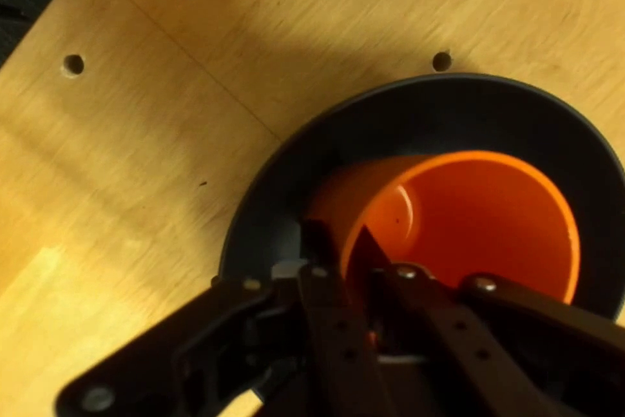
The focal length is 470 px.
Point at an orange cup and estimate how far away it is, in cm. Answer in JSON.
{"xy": [475, 221], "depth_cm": 19.5}
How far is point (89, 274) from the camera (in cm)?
25.3
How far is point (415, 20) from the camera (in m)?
0.221
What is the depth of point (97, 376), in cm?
8.9
